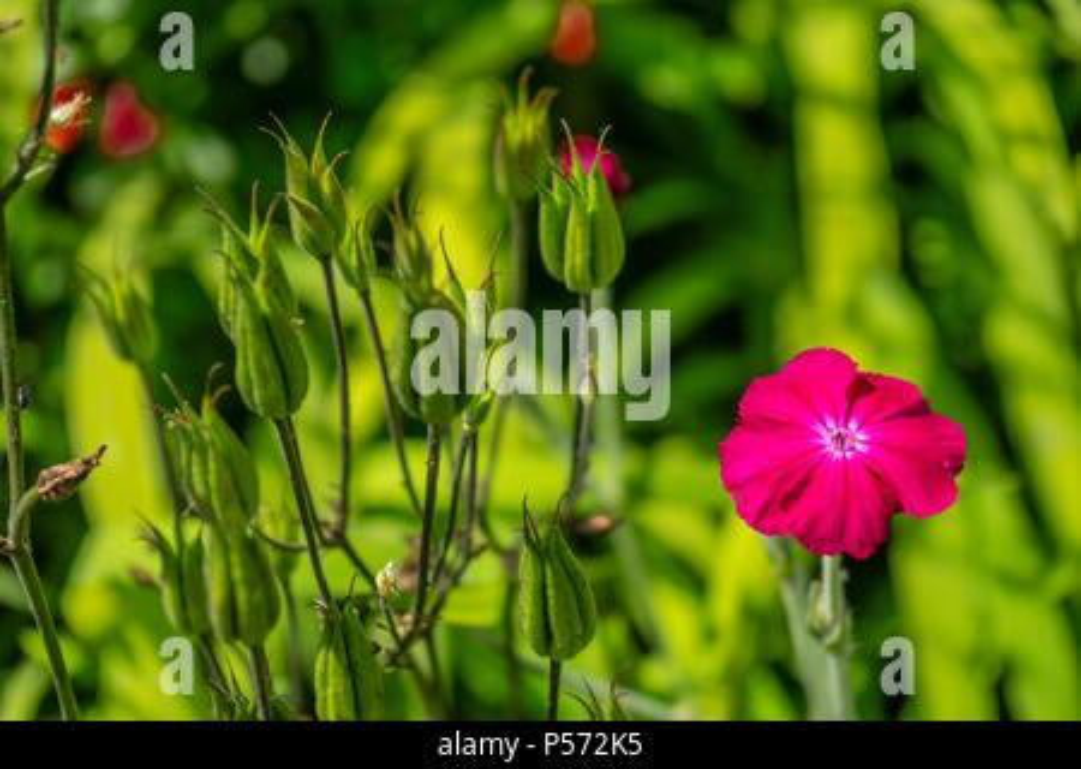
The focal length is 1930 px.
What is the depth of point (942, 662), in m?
0.377
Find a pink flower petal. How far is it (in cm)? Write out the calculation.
Location: (839, 510)
Edges: (786, 515), (894, 503)
Size in pixels = √((894 - 786)² + (515 - 503)²) = 109 px
Actual size ≈ 1.3 cm
Distance from the camera = focal length × actual size / size in pixels = 1930 × 1.3 / 109 = 23.0 cm
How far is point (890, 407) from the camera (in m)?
0.251
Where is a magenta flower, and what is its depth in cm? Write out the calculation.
Location: (837, 455)
Edges: (719, 450), (964, 460)
Size in pixels = √((964 - 719)² + (460 - 450)²) = 245 px
Actual size ≈ 3.1 cm
Distance from the camera = focal length × actual size / size in pixels = 1930 × 3.1 / 245 = 24.4 cm
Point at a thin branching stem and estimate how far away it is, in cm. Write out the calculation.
Location: (342, 400)
Edges: (332, 260), (344, 532)
Size in pixels = √((344 - 332)² + (532 - 260)²) = 272 px
Actual size ≈ 3.8 cm
Distance from the camera = focal length × actual size / size in pixels = 1930 × 3.8 / 272 = 27.0 cm
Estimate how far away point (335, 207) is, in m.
0.248
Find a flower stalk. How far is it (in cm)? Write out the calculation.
Location: (303, 505)
Edges: (282, 419), (330, 611)
Size in pixels = √((330 - 282)² + (611 - 419)²) = 198 px
Actual size ≈ 2.4 cm
Distance from the camera = focal length × actual size / size in pixels = 1930 × 2.4 / 198 = 23.4 cm
